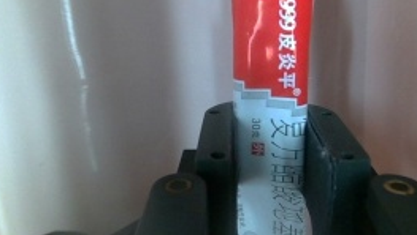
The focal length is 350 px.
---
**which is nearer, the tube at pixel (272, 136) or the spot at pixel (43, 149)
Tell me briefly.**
The tube at pixel (272, 136), by the look of it.

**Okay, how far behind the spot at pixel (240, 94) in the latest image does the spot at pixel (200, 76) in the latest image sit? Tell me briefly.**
I'd say 33mm.

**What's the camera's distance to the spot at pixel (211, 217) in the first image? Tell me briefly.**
Approximately 78mm.

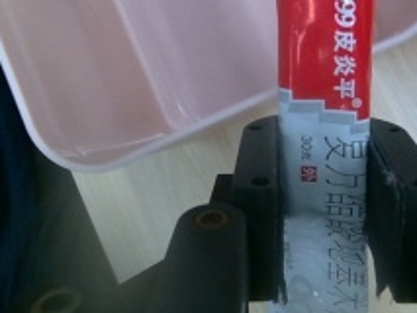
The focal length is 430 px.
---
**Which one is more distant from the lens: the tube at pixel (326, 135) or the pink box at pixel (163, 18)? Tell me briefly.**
Probably the pink box.

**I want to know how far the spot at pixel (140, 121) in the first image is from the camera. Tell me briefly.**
The depth is 128mm.

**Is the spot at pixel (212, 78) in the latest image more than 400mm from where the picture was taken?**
no

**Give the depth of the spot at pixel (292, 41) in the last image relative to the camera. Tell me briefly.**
The camera is 84mm from the spot at pixel (292, 41) in the last image.

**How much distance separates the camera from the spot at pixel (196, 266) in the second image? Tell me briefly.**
It's roughly 63mm from the lens.

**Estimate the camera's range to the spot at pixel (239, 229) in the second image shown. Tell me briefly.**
70mm from the camera.

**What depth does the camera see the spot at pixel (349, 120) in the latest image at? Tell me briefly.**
85mm, roughly.

